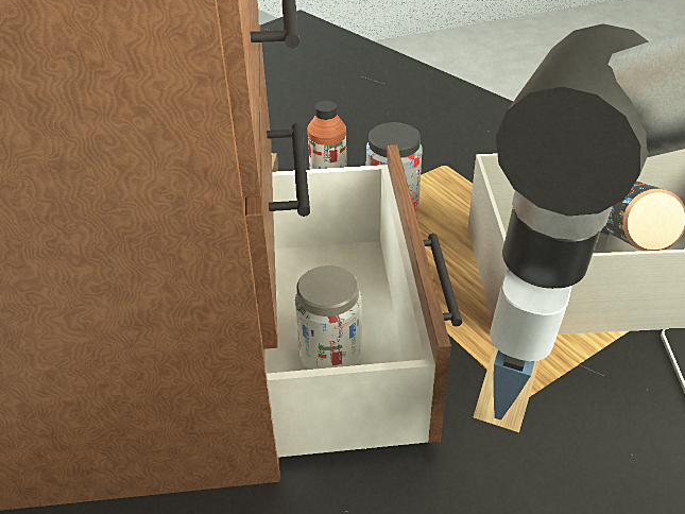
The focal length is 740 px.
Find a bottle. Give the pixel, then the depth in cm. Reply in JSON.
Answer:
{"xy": [326, 138], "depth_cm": 103.5}

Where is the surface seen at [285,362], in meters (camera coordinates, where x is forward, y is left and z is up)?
(0.813, 0.062, -0.115)

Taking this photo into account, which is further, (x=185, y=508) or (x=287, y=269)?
(x=287, y=269)

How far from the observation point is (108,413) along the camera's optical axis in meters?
0.630

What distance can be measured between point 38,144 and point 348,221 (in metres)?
0.518

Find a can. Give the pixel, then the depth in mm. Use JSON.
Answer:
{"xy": [648, 218], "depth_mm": 835}

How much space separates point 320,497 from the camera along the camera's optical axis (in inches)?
27.81

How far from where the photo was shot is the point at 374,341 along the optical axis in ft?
2.735

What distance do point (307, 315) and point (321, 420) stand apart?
106mm

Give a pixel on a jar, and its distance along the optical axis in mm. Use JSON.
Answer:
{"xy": [328, 318], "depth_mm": 738}

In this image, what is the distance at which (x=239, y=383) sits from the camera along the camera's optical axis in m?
0.620

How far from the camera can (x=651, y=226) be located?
837 millimetres

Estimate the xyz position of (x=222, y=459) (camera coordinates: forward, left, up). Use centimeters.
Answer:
(68.7, 11.0, -18.5)

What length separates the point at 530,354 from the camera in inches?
20.31

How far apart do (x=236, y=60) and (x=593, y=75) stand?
20.8cm

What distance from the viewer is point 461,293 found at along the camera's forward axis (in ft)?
2.984

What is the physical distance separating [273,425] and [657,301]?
0.454 metres

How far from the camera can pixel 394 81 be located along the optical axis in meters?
1.321
